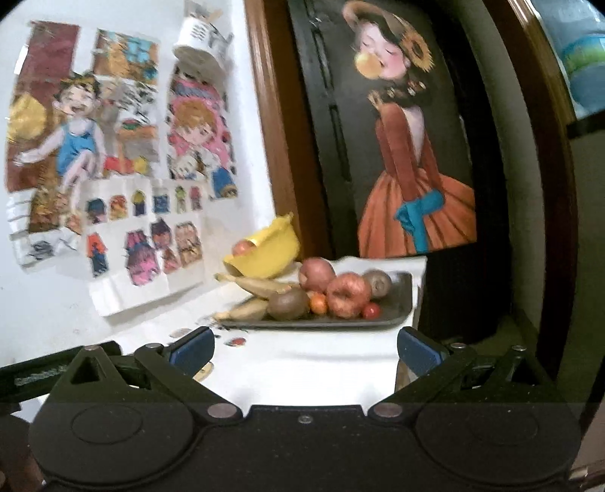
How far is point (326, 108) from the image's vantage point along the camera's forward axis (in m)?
0.994

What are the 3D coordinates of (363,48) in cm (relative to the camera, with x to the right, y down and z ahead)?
(25.1, -92.5, 96.0)

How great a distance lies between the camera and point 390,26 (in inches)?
37.33

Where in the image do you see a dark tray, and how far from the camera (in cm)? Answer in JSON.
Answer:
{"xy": [397, 303], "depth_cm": 40.4}

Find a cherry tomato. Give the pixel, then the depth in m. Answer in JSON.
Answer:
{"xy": [371, 311], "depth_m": 0.369}

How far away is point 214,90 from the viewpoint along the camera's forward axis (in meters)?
0.727

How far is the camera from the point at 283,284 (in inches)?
18.55

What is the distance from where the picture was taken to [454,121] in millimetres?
1058

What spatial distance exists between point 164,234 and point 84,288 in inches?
9.00

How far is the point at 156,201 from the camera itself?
1.834 ft

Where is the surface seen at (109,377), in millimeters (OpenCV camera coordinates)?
(-55, 33, 60)

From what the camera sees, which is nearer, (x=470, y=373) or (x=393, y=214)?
(x=470, y=373)

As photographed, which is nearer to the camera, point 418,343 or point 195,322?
point 418,343

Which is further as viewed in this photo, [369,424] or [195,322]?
[195,322]

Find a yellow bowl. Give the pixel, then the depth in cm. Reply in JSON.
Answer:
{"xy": [265, 252], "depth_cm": 66.1}

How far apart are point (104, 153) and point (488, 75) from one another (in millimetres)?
1862

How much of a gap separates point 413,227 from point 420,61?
0.806 m

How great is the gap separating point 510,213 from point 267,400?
1719 mm

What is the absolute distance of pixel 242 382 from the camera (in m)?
0.283

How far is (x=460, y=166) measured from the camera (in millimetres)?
1093
